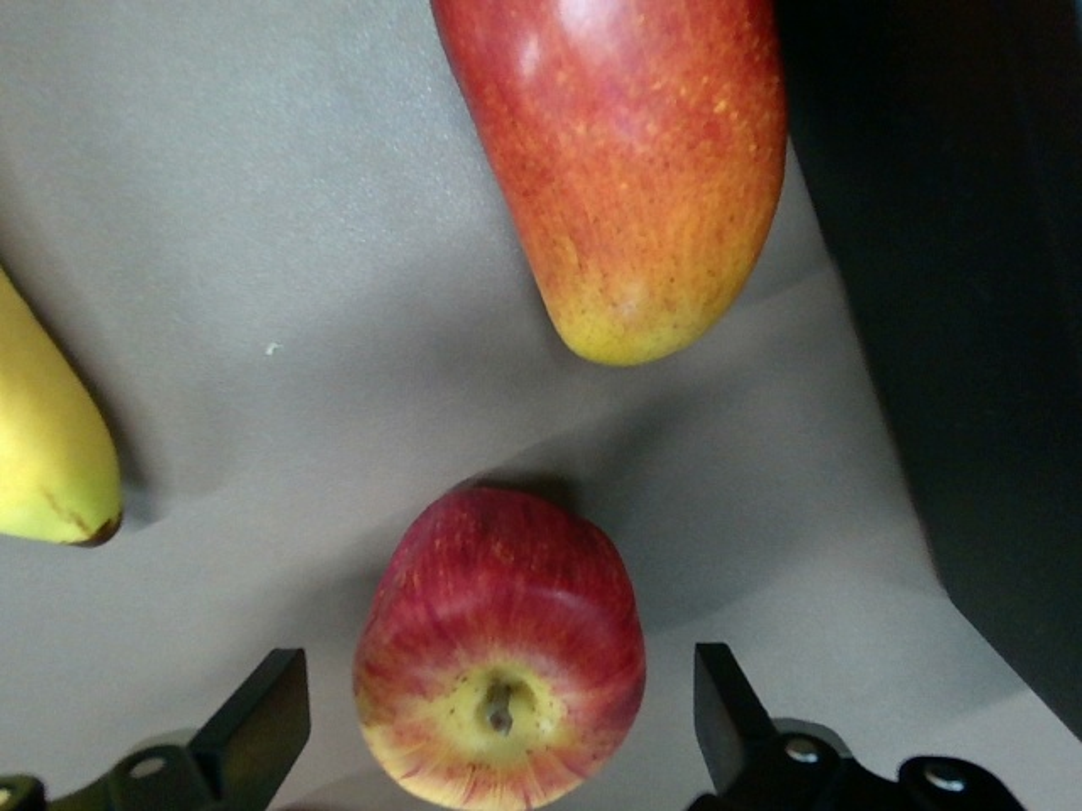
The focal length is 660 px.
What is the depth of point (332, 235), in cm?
16.8
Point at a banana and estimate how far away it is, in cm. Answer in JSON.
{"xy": [61, 497], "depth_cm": 15.7}
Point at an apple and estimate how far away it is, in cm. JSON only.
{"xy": [501, 658], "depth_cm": 13.6}
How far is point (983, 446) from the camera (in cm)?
13.9
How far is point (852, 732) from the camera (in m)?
0.22
